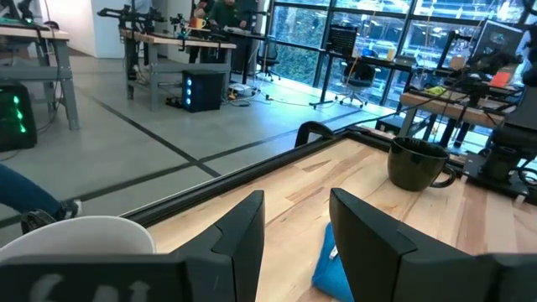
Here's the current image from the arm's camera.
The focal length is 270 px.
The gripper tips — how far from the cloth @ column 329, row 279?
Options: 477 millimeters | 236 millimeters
236 millimeters
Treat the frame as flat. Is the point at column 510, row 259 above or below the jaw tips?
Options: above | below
below
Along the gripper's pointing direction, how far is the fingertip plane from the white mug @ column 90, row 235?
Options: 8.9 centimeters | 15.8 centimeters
8.9 centimeters
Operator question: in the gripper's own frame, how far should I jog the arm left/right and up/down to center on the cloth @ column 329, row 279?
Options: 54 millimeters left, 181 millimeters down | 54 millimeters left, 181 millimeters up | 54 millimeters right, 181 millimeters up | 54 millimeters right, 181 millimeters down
54 millimeters right, 181 millimeters down
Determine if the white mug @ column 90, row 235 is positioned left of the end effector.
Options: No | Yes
Yes
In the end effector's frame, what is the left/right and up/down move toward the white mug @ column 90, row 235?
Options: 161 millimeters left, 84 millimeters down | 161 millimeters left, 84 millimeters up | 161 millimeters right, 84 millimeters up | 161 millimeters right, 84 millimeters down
161 millimeters left, 84 millimeters down
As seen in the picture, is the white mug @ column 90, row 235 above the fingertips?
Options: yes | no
no
